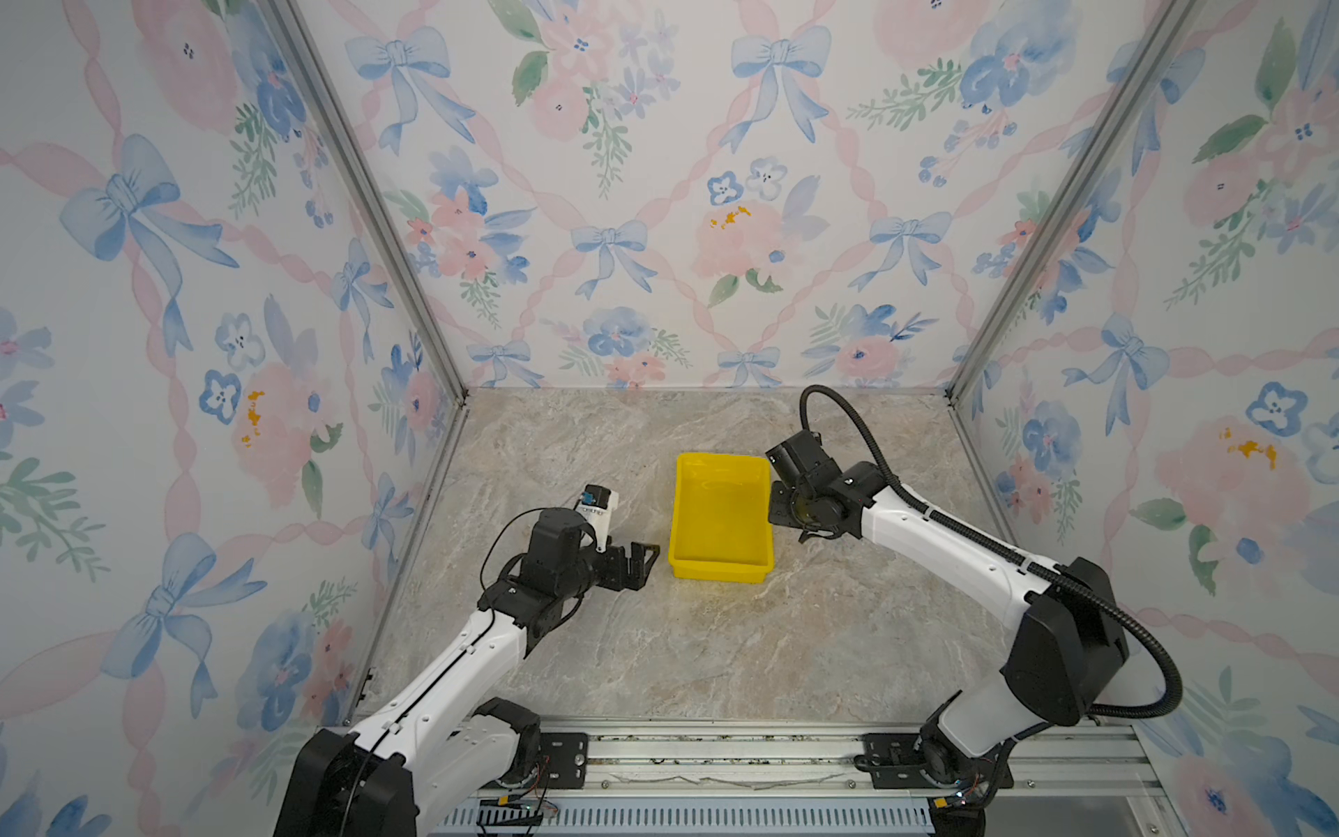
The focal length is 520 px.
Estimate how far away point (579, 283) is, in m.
1.047
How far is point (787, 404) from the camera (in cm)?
120.6
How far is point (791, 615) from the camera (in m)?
0.897
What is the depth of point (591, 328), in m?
1.130
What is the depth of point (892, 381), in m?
1.248
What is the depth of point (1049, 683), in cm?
44.8
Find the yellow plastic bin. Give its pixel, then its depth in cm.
(721, 533), 99.4 cm
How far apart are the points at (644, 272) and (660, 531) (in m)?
0.509
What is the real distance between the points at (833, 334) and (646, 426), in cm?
45.7
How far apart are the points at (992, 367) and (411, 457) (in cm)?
124.9
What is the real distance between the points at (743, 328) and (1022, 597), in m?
0.801
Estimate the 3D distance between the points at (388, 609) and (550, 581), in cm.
50.2
